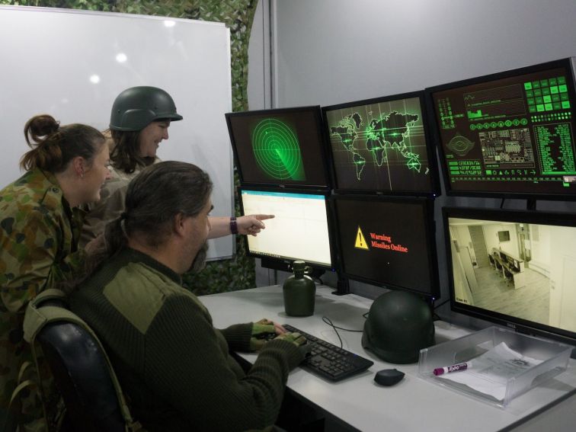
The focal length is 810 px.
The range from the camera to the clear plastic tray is 7.7 feet.
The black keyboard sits 7.4 feet from the camera.
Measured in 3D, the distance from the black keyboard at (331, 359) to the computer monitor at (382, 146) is 2.3 feet.
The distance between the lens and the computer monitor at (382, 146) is 8.4 feet.
